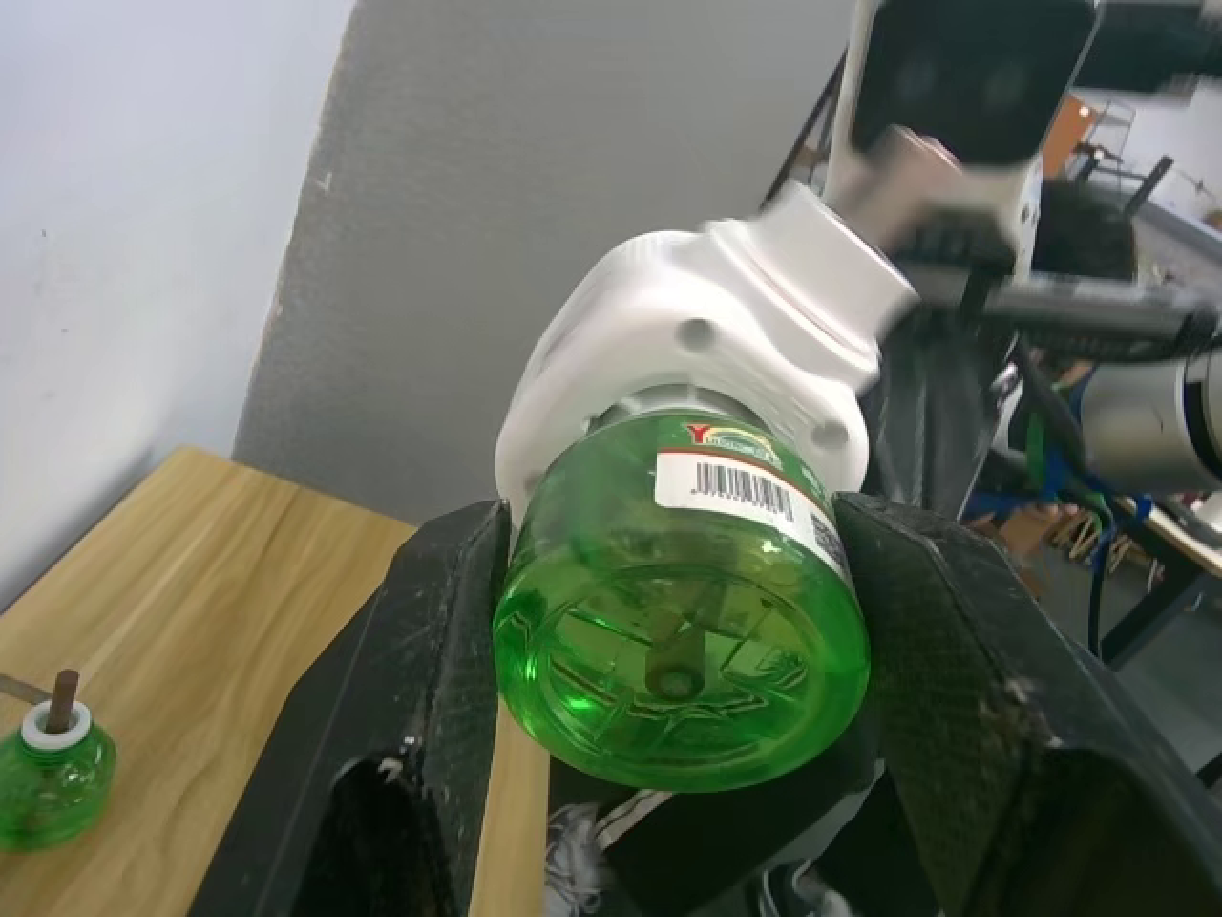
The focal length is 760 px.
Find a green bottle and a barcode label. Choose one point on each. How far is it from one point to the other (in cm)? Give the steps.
Green bottle: at (680, 631), depth ≈ 8.4 cm
Barcode label: at (694, 478), depth ≈ 8.5 cm
Offset across the image ≈ 1.7 cm
Depth offset = 8.5 − 8.4 = 0.1 cm
Straight-line distance = √(offset across the image² + depth offset²) = √(1.7² + 0.1²) = 1.7 cm
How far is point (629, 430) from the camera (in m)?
0.095
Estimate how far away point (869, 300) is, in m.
0.121
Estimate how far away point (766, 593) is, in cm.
7.9
